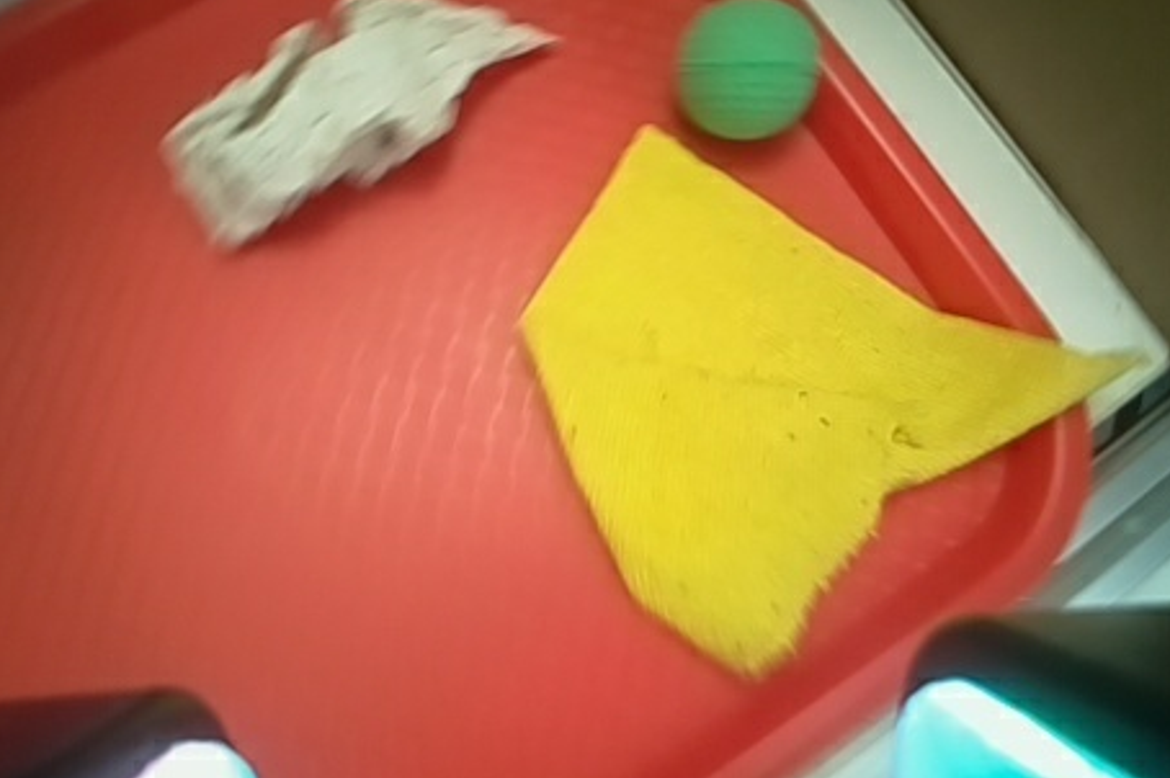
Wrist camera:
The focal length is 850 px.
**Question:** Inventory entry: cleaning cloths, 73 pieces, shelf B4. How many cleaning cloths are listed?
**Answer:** The entry lists 73 pieces.

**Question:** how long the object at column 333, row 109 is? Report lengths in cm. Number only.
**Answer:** 10.9

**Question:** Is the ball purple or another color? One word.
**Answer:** Green

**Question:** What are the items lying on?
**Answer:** A red tray

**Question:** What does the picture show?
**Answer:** A gripper's view of a red tray holding a yellow cloth, a green ball and a crumpled white item.

